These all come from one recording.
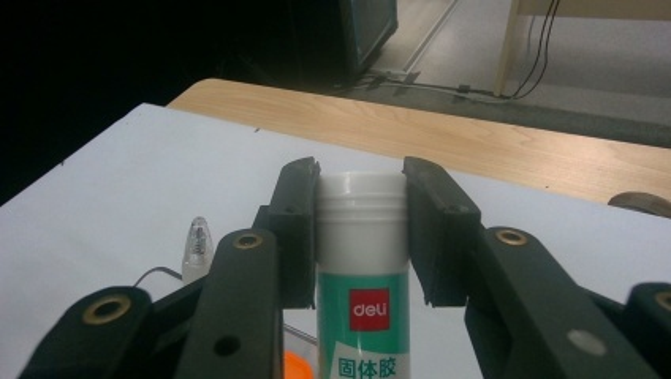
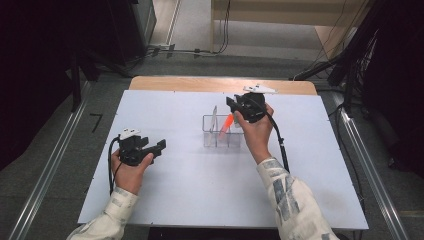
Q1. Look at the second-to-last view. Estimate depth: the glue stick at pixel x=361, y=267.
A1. 85 mm.

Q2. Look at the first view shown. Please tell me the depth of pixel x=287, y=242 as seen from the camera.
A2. 78 mm.

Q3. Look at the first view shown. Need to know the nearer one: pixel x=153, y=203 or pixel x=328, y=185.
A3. Pixel x=328, y=185.

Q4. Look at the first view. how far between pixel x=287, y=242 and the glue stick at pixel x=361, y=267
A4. 20 mm.

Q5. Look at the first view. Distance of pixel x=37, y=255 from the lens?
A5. 304 mm.

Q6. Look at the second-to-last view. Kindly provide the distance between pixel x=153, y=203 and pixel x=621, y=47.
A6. 2086 mm.

